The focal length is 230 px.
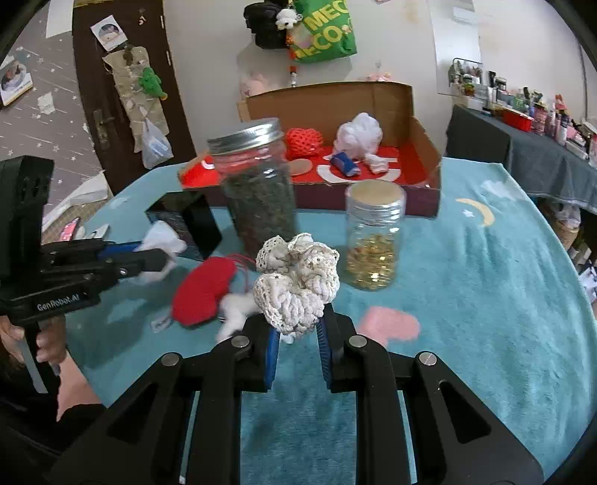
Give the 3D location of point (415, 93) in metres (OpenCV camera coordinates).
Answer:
(0.648, -0.791, 0.952)

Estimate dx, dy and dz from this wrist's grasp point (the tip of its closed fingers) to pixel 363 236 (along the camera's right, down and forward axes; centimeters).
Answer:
(4.4, -3.8, 2.1)

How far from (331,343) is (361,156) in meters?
0.363

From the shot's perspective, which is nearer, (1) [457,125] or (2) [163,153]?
(1) [457,125]

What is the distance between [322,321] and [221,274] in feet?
0.405

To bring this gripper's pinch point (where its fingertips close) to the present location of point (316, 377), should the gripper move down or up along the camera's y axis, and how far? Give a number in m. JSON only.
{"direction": "down", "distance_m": 0.053}

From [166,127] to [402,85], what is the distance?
1571mm

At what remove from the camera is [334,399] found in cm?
11.3

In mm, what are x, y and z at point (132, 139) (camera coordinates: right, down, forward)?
(-1037, -622, 1088)

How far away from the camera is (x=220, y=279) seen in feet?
0.600

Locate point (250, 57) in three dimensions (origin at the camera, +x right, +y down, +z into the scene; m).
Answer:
(-0.285, -1.118, 1.086)

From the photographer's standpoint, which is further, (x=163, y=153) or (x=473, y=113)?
(x=163, y=153)

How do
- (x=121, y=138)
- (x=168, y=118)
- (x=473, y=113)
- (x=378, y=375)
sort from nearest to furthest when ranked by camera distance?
(x=378, y=375) → (x=473, y=113) → (x=121, y=138) → (x=168, y=118)

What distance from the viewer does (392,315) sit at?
0.501 feet

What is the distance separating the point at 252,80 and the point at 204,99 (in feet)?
1.458

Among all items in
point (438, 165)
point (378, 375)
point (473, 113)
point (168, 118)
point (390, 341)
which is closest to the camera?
point (378, 375)

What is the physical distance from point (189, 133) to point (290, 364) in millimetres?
1899

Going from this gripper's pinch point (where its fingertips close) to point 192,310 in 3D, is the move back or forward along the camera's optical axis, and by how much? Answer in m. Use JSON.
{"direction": "forward", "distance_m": 0.028}

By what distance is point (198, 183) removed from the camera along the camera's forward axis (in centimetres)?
34.5

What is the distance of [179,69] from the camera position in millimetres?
1223

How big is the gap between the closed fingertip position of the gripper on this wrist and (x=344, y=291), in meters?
0.063

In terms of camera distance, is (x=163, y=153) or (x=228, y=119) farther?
(x=228, y=119)

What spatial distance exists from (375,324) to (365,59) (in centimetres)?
132.3

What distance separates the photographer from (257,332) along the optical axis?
3.34 inches

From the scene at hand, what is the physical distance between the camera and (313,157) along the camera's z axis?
0.418m

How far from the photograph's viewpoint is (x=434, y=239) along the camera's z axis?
206 mm

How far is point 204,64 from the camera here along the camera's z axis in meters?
1.169
